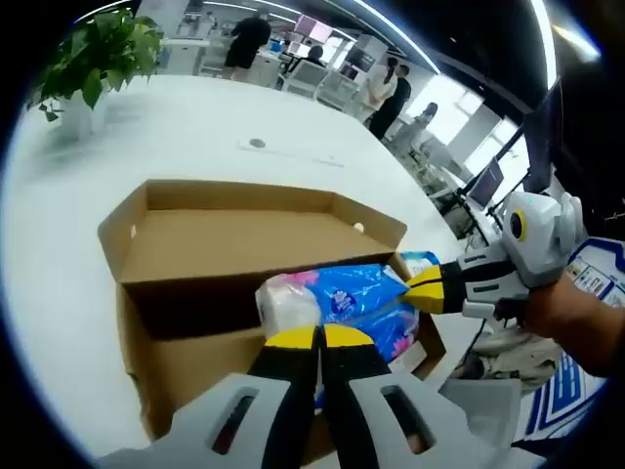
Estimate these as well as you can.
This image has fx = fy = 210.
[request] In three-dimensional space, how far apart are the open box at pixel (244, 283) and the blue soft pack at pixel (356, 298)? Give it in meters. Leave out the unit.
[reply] 0.088
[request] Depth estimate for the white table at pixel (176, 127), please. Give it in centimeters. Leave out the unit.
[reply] 33.1
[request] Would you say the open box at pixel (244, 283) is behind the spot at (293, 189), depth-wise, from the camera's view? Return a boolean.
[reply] False
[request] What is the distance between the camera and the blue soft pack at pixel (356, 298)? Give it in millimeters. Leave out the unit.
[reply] 143
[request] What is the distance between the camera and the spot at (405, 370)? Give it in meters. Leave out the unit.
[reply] 0.175
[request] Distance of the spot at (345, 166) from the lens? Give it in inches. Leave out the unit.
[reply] 21.7
